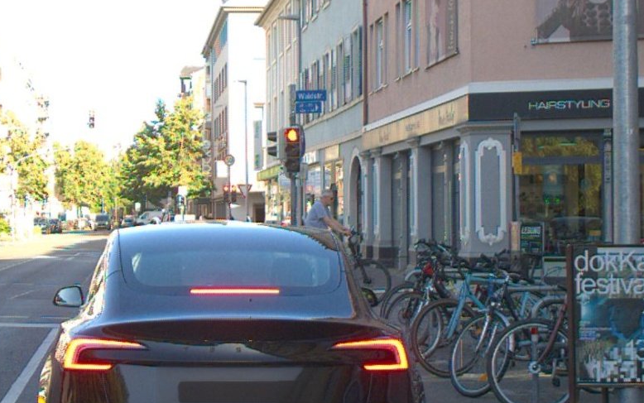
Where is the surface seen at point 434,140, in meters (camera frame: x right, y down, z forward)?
(2.58, -1.35, 31.42)

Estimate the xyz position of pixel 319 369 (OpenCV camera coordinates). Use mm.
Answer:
(-12, 687, 5756)

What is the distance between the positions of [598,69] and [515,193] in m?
2.87

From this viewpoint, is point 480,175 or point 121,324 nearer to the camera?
point 121,324

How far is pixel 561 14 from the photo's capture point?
90.2 feet

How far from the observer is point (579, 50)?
2744 centimetres

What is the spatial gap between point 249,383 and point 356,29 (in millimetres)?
36779

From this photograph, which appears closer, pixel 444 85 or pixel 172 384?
pixel 172 384

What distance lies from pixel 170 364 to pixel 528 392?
6.27 metres

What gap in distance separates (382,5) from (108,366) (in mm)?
32471

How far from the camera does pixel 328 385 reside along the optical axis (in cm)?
579

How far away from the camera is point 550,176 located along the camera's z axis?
3191 cm

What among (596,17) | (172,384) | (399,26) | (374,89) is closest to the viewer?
(172,384)

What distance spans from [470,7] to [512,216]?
4175 millimetres

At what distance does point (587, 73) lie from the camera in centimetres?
2740

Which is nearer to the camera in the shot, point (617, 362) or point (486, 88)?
point (617, 362)

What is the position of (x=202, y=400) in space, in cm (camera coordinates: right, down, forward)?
(-51, 80, 566)

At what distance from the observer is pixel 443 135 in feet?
101

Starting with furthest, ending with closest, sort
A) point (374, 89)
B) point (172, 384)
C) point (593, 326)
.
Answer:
1. point (374, 89)
2. point (593, 326)
3. point (172, 384)

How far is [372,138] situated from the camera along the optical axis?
38724 millimetres

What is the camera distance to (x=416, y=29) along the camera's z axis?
110 ft

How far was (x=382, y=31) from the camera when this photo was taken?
38533mm

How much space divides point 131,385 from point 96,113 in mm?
59444
